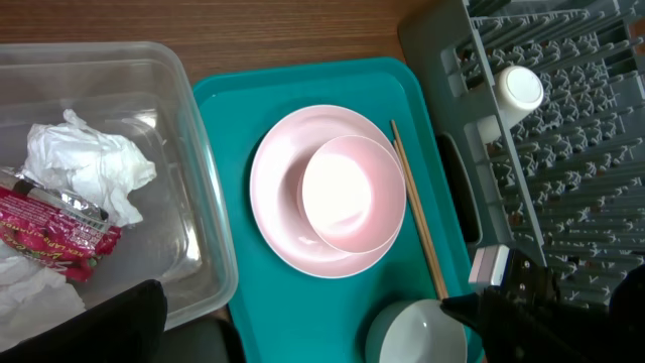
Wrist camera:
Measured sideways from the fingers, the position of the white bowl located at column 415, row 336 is 109 millimeters right.
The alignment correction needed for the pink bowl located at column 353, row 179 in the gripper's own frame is 34 millimeters right and 92 millimeters down.
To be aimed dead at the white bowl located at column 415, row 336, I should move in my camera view down.
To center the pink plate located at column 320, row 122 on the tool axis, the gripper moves 3 millimeters left and 29 millimeters down.
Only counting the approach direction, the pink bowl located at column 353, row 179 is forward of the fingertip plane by 270 millimeters.
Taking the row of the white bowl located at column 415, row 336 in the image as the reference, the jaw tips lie above it.
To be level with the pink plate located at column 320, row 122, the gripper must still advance 286 millimeters.
